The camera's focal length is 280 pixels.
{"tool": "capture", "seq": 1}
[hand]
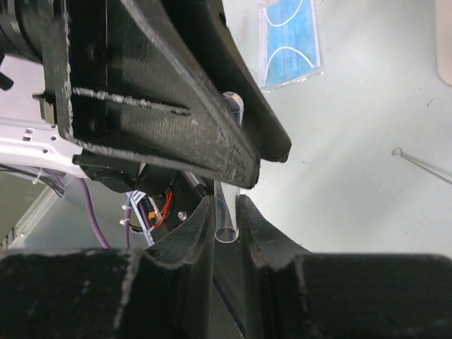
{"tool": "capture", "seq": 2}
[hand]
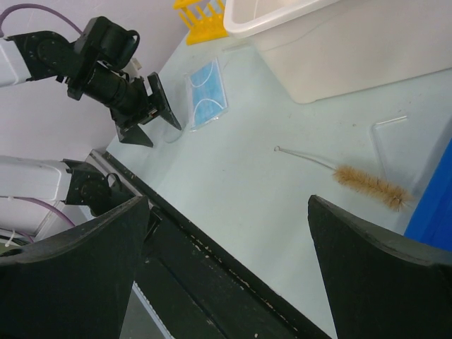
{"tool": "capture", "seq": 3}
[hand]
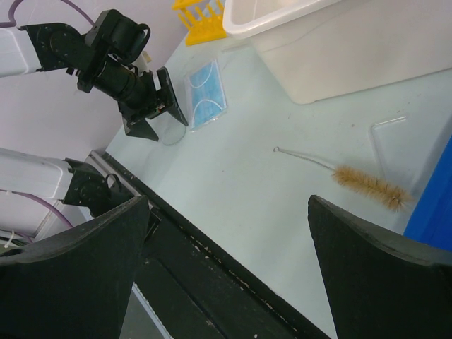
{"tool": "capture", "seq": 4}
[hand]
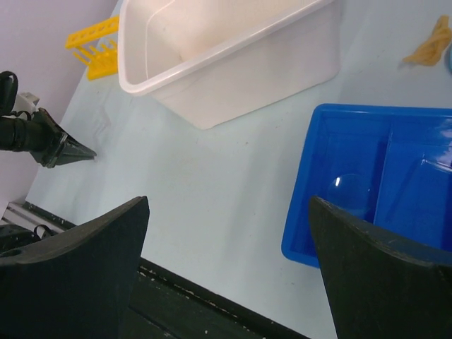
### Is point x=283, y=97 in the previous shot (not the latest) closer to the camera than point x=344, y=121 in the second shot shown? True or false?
false

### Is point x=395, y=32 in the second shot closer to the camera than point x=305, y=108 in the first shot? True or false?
true

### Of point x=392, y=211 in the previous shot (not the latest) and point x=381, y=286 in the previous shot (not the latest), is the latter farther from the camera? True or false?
false

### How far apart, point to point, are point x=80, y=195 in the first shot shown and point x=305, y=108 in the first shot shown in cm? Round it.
52

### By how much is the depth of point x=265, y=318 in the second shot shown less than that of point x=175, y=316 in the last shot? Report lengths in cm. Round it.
10

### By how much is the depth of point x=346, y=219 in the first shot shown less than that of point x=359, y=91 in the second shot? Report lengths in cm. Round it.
11

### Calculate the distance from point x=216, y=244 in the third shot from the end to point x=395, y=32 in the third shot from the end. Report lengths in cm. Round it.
36

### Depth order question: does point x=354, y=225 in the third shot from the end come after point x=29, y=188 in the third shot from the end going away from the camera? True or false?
false

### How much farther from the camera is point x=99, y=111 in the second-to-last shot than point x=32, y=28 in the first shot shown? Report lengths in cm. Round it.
62

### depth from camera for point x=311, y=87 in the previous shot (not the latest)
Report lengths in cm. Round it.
40

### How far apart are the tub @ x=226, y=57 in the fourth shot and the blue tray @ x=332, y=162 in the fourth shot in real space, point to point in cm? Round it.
21

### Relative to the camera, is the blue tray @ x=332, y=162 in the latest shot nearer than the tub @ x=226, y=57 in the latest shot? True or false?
false

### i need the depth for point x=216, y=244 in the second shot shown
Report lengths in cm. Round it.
43

